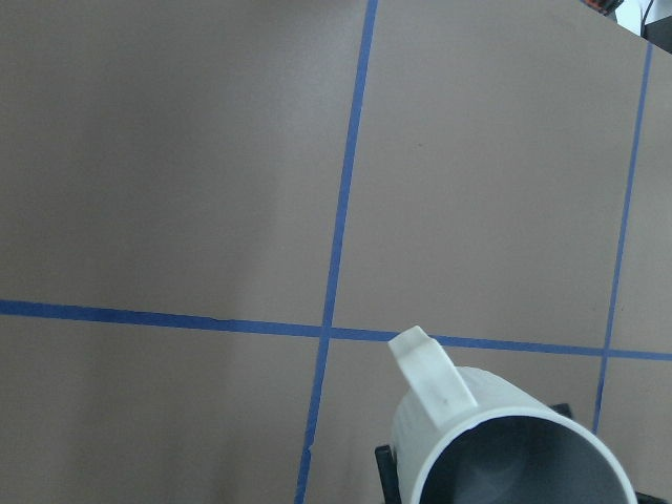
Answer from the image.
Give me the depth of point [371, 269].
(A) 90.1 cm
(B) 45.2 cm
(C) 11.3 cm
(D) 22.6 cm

B

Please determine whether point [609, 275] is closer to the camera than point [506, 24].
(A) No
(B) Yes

A

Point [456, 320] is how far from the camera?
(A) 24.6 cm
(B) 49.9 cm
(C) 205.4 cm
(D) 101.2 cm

B

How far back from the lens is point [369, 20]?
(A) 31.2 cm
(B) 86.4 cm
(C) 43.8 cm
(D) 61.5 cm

C

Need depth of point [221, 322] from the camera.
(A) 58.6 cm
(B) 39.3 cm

B

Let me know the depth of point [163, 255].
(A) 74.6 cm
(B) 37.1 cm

B

